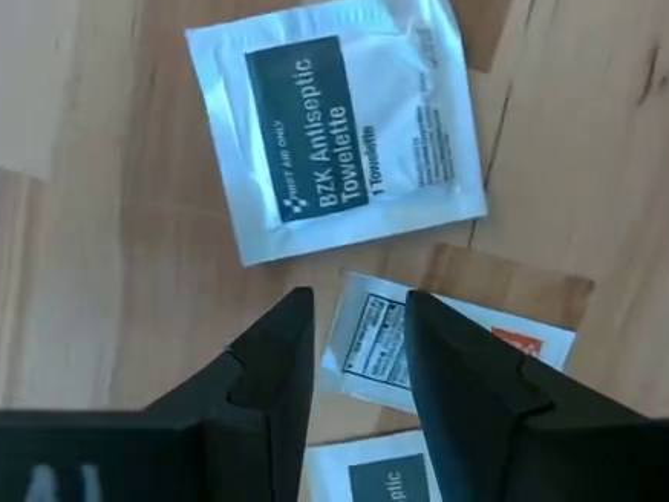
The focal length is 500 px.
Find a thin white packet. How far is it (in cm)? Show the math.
Location: (331, 78)
Endpoints: (216, 148), (469, 95)
Size in pixels = √((469 - 216)² + (148 - 95)²) = 258 px
Physical size ≈ 5.8 cm
Distance from the camera = focal length · physical size / size in pixels = 500 · 5.8 / 258 = 11.2 cm
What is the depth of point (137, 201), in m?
0.112
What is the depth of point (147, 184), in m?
0.111
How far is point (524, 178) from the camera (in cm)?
11.8
